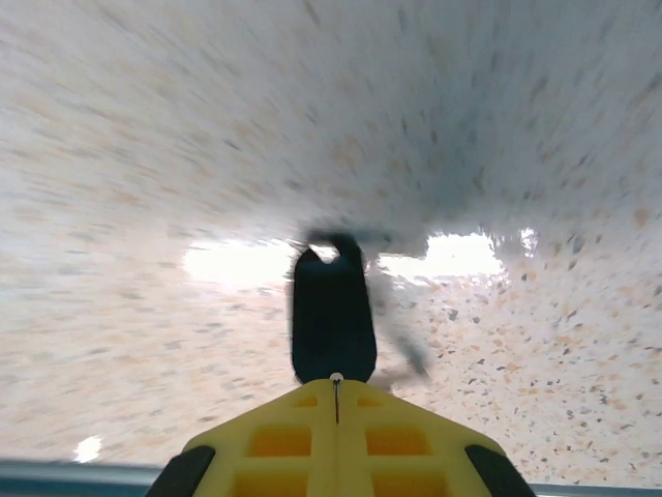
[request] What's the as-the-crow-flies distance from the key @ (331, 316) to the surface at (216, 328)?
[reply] approx. 47 mm
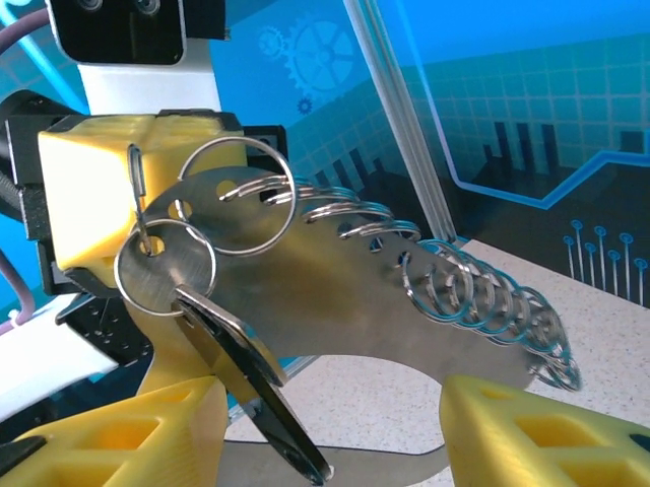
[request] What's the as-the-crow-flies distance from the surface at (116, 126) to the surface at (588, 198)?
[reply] approx. 642 mm
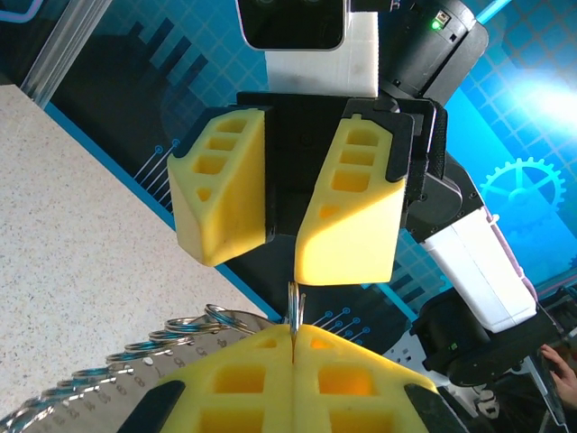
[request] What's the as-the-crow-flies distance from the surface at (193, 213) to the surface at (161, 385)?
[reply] approx. 48 mm
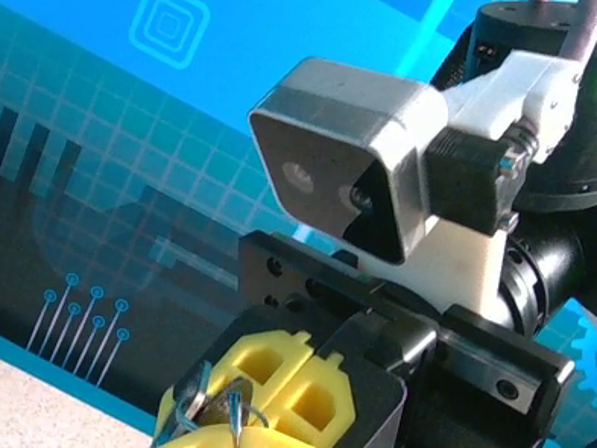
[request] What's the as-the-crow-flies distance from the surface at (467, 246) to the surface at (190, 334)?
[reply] approx. 643 mm
